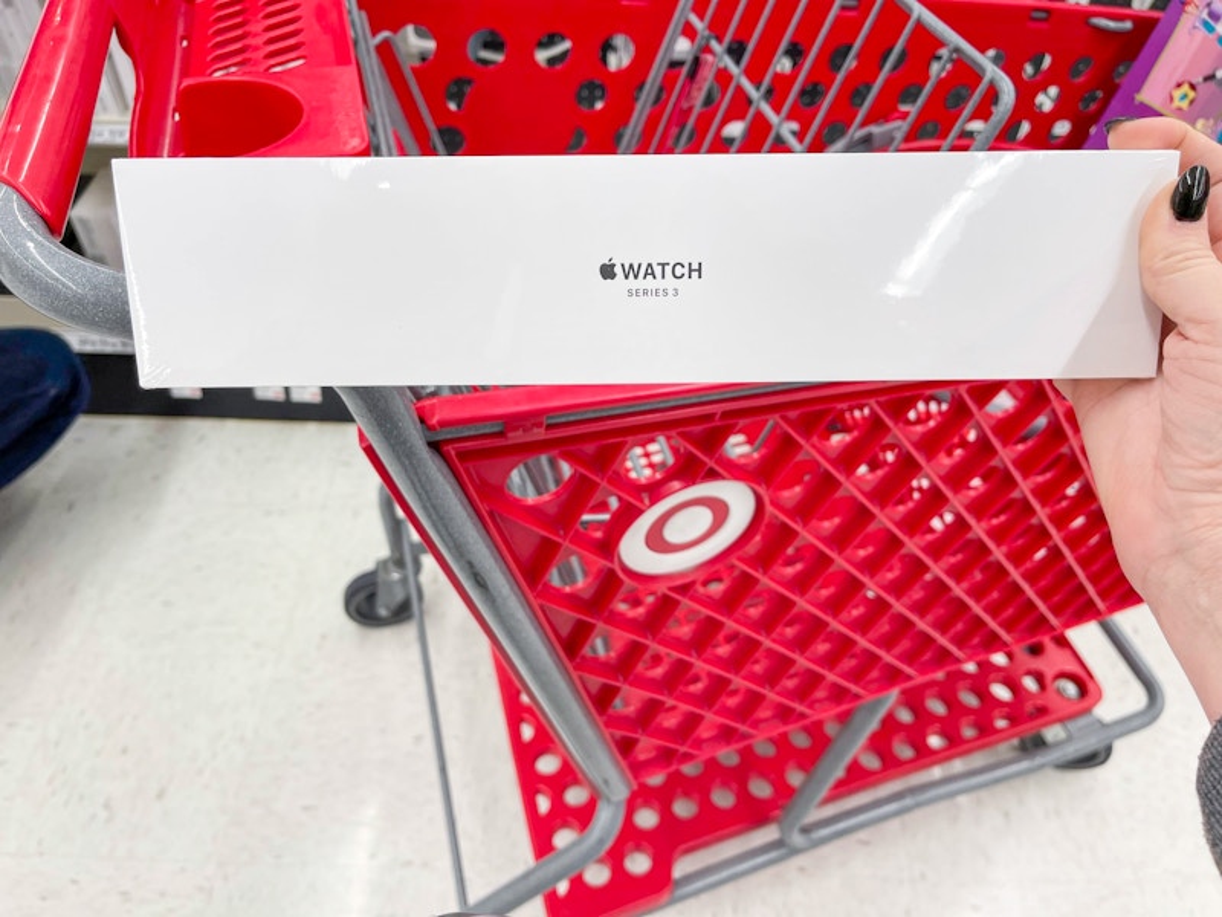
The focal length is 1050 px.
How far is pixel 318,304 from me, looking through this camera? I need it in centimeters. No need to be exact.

About 33 centimeters

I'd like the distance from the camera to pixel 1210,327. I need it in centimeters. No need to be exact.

About 34 centimeters

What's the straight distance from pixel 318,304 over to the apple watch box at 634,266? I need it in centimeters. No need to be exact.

About 10 centimeters

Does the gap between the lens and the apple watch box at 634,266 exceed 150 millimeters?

Yes

